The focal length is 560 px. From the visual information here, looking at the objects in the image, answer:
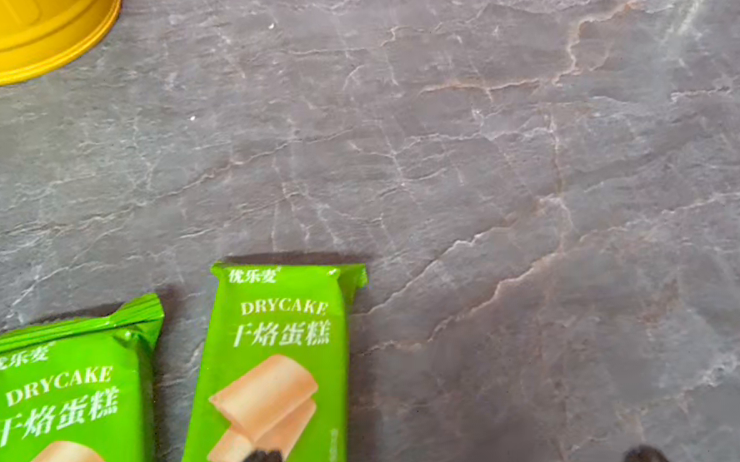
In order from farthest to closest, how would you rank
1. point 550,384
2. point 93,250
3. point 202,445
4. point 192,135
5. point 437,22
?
point 437,22 → point 192,135 → point 93,250 → point 550,384 → point 202,445

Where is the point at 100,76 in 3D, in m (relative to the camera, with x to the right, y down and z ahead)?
(-0.116, -0.065, 0.258)

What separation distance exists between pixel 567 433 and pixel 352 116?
14.5cm

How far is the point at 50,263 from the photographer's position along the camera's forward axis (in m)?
0.21

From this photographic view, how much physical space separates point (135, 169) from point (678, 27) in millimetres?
275

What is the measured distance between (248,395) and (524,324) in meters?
0.09

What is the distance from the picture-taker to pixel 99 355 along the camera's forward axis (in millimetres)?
182

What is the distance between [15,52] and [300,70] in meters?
0.11

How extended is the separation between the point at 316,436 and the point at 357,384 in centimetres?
2.7

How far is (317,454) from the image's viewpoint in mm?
166

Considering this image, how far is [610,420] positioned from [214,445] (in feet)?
0.40

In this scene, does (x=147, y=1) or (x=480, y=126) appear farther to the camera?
(x=147, y=1)

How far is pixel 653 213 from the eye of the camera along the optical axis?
0.724 feet

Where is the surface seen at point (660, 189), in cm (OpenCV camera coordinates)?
(12.6, -1.7, 22.7)

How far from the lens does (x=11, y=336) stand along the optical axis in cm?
19.1

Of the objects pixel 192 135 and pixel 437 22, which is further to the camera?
pixel 437 22

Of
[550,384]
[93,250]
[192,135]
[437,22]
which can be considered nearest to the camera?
[550,384]

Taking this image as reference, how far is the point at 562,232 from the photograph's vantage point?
0.22m

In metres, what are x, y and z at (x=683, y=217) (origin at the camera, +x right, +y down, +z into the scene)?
(0.131, -0.005, 0.220)

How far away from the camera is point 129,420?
0.17 meters

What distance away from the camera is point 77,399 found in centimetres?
17.7

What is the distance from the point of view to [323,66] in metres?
0.26

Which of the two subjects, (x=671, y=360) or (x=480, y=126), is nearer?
(x=671, y=360)
